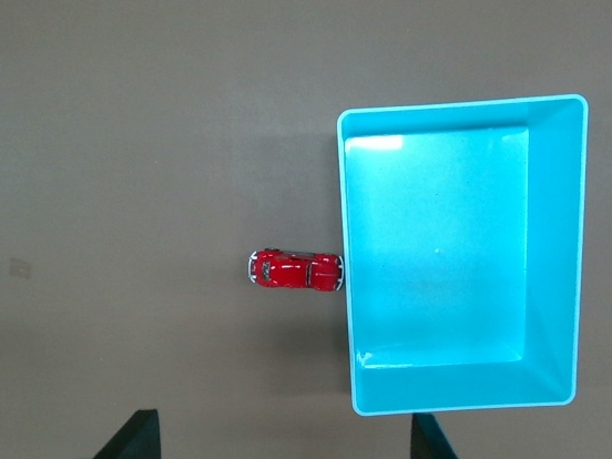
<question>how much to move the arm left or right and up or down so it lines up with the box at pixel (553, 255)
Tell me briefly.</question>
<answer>Roughly 27.6 cm right and 3.7 cm up.</answer>
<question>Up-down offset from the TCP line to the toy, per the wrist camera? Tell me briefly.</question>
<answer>Nudge it 1.8 cm up.</answer>
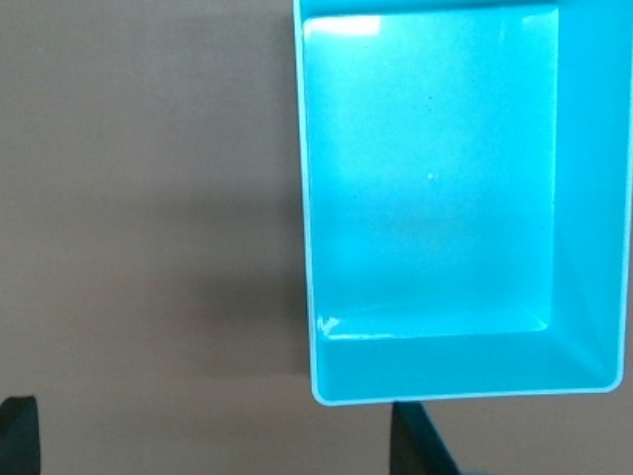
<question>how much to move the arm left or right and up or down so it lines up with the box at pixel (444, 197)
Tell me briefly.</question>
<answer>Roughly 18.0 cm right and 1.6 cm up.</answer>
